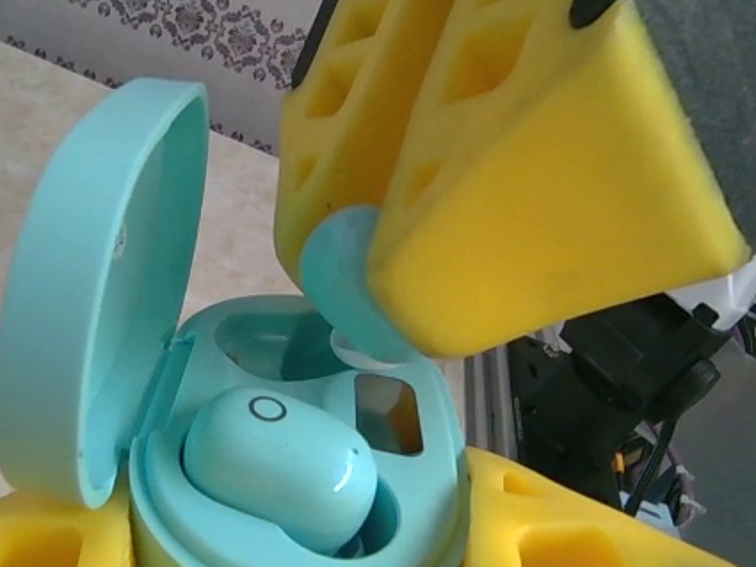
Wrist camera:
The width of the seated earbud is 1.3 centimeters.
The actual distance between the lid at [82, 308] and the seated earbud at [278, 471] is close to 2.7 centimeters.
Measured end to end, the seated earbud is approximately 2.1 centimeters.
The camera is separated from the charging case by 6.6 centimeters.
